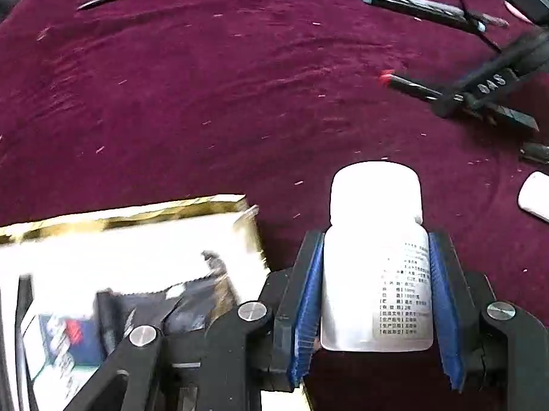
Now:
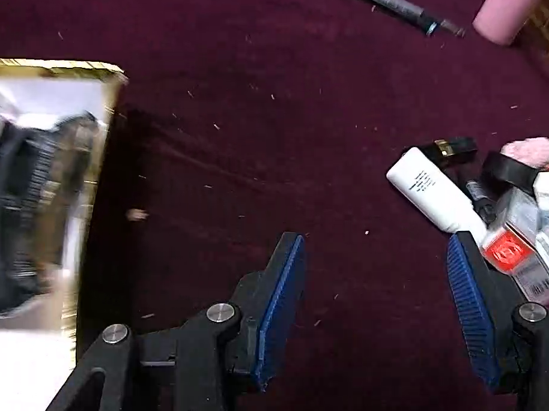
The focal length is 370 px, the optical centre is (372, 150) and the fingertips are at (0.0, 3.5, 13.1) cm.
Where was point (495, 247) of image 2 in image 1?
out of view
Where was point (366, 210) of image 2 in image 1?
[514, 247]
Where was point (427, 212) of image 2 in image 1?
out of view
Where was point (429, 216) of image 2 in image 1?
out of view
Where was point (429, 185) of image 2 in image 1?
out of view
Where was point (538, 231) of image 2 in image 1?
out of view
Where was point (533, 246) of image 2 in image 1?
out of view
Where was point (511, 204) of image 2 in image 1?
out of view
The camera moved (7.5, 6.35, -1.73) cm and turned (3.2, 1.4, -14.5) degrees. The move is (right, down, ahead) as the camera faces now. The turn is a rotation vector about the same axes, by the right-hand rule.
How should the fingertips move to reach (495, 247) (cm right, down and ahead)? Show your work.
Match in image 1: out of view, so can't triangulate
Depth ≈ 23.0 cm
Right of the camera ≈ 8.2 cm
Down from the camera ≈ 6.5 cm
Offset = (right, down, depth) - fingertips = (8.2, 6.5, 23.0) - (0.0, 3.5, 13.1) = (8.2, 3.0, 9.9) cm
Is that point where the fingertips would close? no
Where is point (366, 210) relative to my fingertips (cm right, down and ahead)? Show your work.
Match in image 1: (514, 247)
Lens distortion: too large to triangulate
Depth ≈ 24.9 cm
Right of the camera = (x - centre x) × depth / focal length = (366 - 372) × 24.9 / 370 = -0.4 cm
Down from the camera = (y - centre y) × depth / focal length = (210 - 150) × 24.9 / 370 = 4.0 cm
Offset = (right, down, depth) - fingertips = (-0.4, 4.0, 24.9) - (0.0, 3.5, 13.1) = (-0.4, 0.5, 11.8) cm
Is that point where the fingertips would close? no
